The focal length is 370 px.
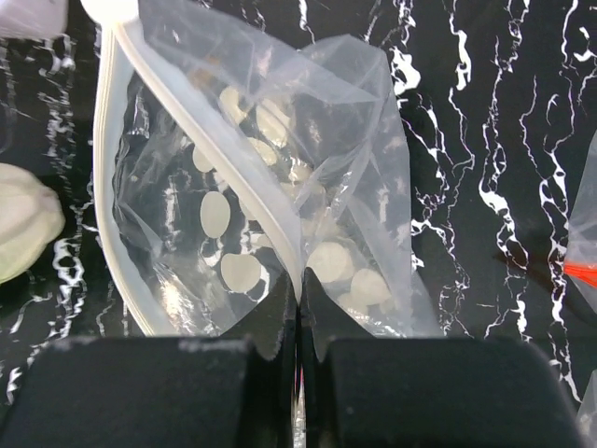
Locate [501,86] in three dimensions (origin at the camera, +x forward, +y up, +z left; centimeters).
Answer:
(32.4, 12.7, -17.8)

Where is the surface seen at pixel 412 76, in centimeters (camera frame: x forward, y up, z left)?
(32.4, 13.5, -9.8)

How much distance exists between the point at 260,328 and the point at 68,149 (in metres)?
0.325

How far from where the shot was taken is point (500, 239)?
32.8 centimetres

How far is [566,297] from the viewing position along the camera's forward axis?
1.082 ft

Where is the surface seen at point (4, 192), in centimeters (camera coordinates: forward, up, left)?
(27.4, 2.7, 22.6)

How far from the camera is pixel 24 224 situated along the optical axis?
0.282 meters

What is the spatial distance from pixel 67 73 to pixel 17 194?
0.398 feet

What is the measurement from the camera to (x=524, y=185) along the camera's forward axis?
327 mm

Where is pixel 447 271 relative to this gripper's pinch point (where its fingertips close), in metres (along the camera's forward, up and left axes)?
(0.180, -0.020, -0.133)

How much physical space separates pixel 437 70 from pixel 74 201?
0.347 m

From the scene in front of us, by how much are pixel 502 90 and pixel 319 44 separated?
0.553 feet

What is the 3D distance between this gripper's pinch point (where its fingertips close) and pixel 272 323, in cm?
6.1

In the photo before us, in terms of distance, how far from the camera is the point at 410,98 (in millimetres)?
324

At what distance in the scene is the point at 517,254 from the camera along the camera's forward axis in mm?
329

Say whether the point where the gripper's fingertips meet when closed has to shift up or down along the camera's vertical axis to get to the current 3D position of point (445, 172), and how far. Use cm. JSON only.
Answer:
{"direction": "up", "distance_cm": 6.9}

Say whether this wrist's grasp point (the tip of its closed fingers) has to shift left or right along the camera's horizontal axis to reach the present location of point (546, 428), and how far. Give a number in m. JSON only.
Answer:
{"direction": "right", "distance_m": 0.021}

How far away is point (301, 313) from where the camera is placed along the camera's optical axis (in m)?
0.098

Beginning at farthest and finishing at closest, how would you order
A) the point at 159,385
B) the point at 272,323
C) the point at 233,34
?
the point at 233,34 > the point at 272,323 > the point at 159,385

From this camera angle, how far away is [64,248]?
0.327m

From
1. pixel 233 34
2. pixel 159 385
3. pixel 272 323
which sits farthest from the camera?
pixel 233 34

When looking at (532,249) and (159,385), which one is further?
(532,249)

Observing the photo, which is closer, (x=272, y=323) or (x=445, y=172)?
(x=272, y=323)

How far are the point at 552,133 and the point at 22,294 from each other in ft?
1.645

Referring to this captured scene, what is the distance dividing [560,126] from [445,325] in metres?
0.207

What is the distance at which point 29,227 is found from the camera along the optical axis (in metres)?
0.286

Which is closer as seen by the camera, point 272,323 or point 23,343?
point 272,323
